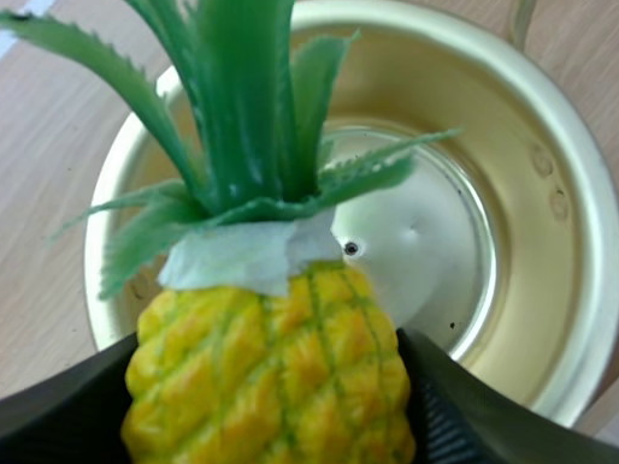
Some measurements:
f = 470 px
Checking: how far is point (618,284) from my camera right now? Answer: approx. 12.3 centimetres
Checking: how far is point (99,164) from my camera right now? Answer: approx. 23.6 centimetres
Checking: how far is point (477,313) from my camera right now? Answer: approx. 19.2 centimetres
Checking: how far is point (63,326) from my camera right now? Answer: approx. 23.1 centimetres
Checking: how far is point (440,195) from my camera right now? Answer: approx. 20.0 centimetres
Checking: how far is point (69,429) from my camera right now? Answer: approx. 8.0 centimetres
